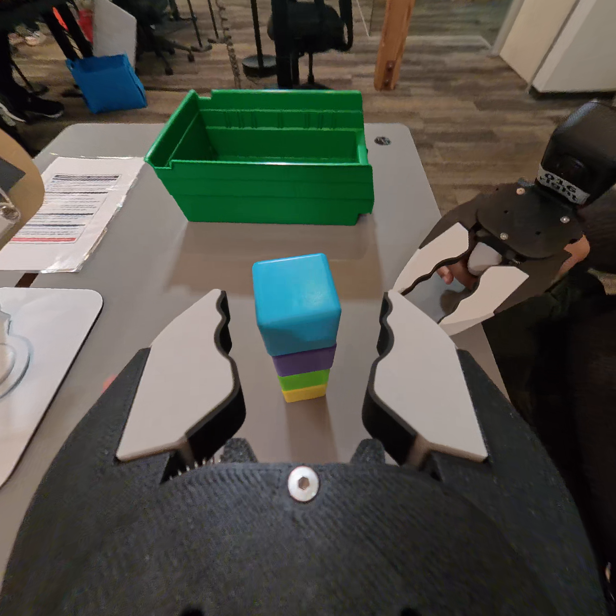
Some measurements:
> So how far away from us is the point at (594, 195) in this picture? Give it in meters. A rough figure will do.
0.18 m
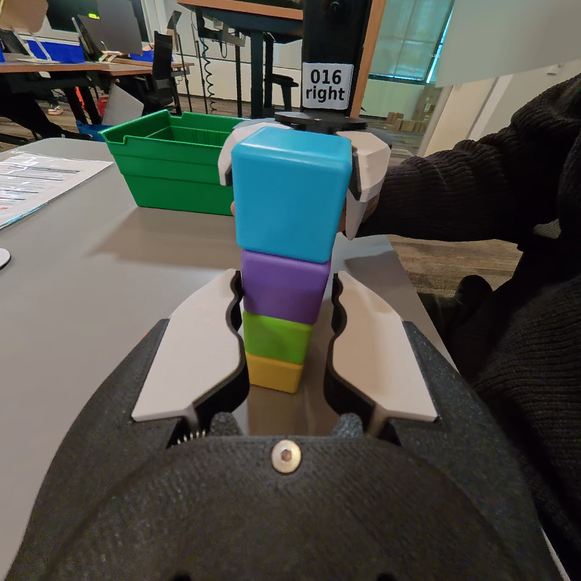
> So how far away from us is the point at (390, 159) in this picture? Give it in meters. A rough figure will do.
3.47 m
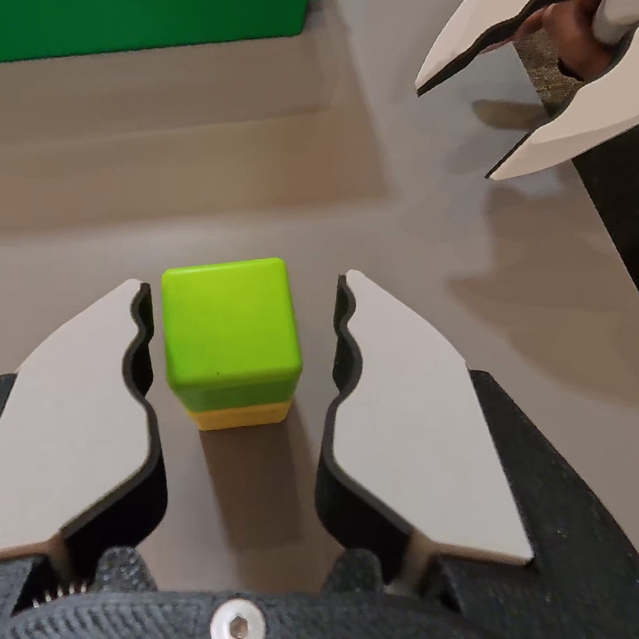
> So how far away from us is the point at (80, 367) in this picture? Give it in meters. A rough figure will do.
0.09 m
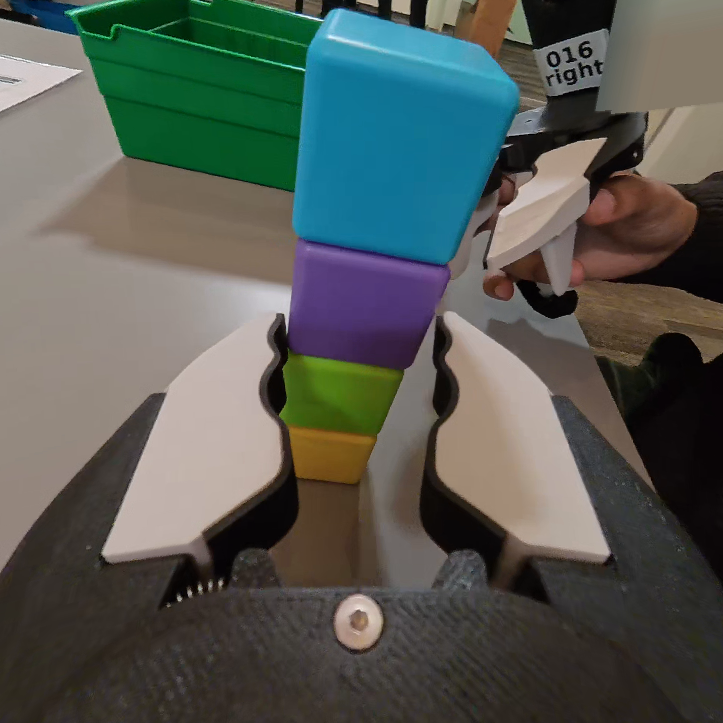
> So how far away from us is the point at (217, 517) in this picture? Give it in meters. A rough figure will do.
0.07 m
